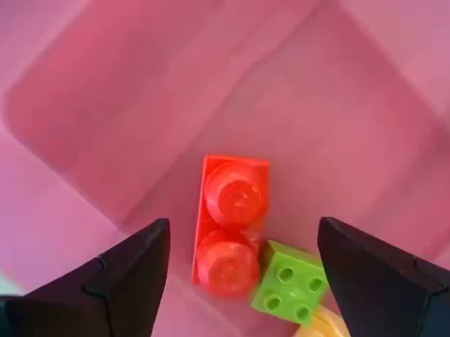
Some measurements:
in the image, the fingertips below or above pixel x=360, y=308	above
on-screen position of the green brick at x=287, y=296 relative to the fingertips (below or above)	below
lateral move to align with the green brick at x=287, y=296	right 2.5 cm
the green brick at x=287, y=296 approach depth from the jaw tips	3.1 cm
